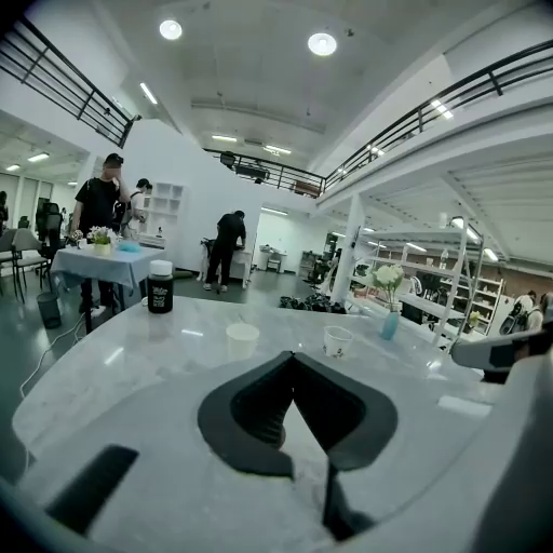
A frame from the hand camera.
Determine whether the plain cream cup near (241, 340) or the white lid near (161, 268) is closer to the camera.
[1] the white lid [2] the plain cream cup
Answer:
2
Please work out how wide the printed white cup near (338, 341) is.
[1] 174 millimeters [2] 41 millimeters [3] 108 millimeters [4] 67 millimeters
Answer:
4
